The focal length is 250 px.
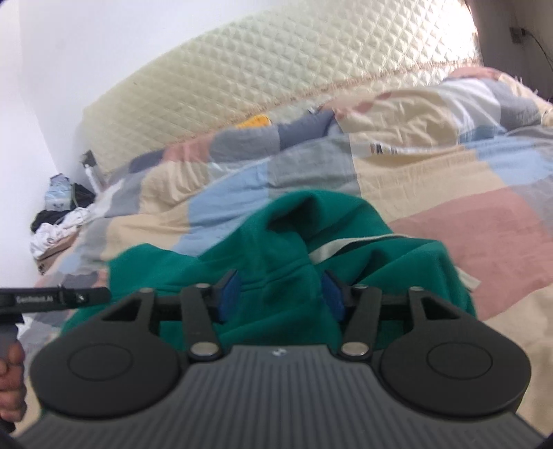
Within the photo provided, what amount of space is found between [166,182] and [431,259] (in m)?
0.62

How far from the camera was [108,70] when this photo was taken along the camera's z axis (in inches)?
34.62

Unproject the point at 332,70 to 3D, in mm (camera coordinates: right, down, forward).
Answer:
(182, -497, 793)

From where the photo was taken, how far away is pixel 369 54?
74.7cm

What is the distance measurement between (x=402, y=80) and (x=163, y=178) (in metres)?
0.84

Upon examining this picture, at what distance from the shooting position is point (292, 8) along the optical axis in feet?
2.32

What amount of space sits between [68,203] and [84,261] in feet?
2.42

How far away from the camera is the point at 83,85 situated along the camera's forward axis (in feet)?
2.95

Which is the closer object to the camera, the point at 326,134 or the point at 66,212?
the point at 326,134

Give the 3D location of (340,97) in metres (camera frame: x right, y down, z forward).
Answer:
(0.196, -0.379, 0.774)

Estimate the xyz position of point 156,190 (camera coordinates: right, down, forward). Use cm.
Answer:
(-32.6, -5.6, 61.7)

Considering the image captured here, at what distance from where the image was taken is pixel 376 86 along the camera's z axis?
0.77m

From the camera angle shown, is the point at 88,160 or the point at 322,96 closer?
the point at 322,96

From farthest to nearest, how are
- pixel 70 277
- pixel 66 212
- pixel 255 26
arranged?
pixel 66 212
pixel 255 26
pixel 70 277

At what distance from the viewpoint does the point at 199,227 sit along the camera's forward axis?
0.47 meters

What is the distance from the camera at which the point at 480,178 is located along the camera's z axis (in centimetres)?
31.9

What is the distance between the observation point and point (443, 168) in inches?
14.81

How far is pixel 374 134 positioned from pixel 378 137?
1.1cm

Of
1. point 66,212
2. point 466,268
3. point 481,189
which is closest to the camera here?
point 466,268

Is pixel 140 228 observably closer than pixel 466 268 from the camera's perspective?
No

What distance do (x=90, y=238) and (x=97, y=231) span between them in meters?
0.05

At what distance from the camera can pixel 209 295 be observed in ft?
0.30

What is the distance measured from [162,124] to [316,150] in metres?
0.73
